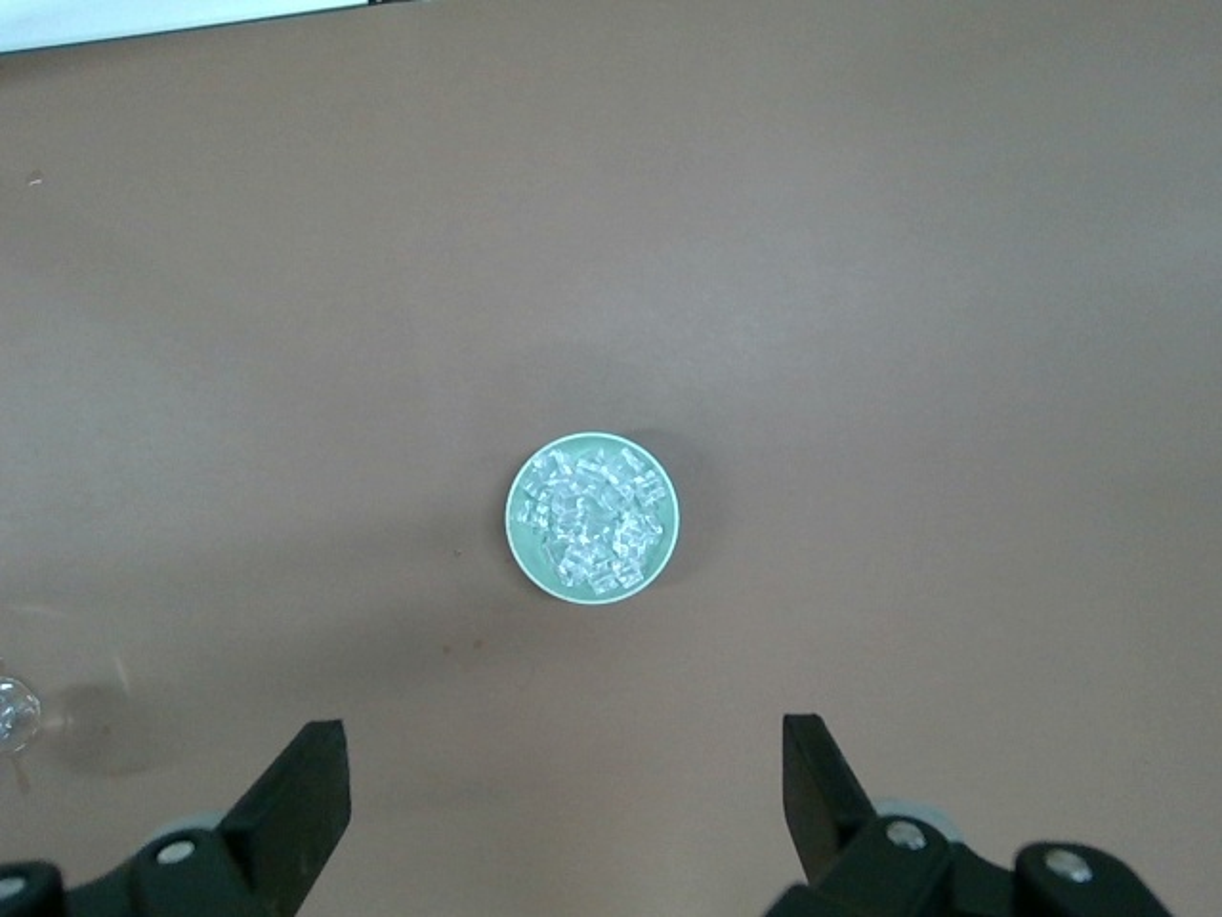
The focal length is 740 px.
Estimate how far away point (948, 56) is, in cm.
59.8
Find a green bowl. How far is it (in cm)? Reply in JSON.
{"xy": [524, 543], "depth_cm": 58.6}
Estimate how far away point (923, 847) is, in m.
0.100
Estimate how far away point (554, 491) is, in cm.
58.2
